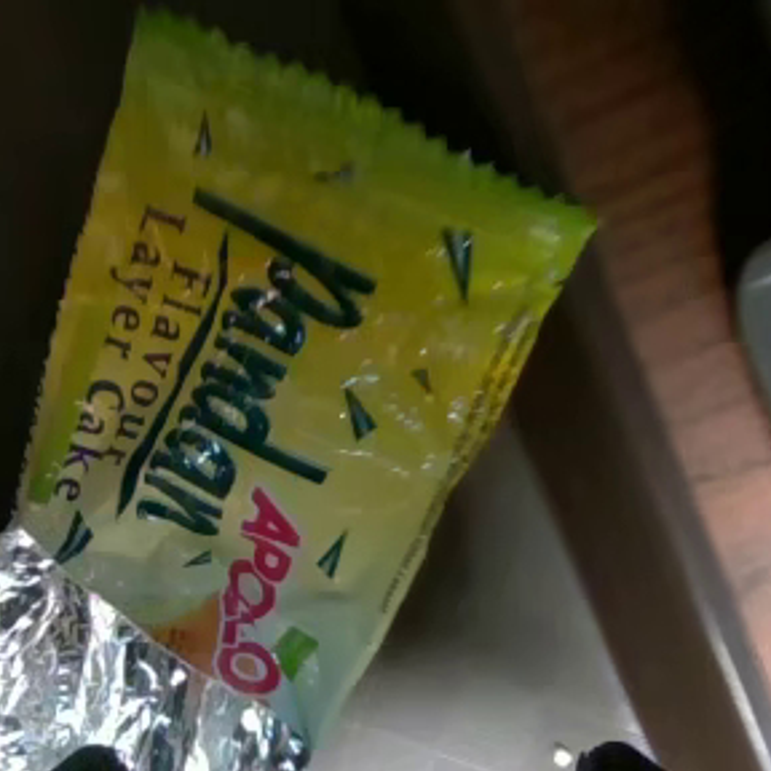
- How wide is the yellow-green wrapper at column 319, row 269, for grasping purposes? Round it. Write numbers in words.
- five centimetres
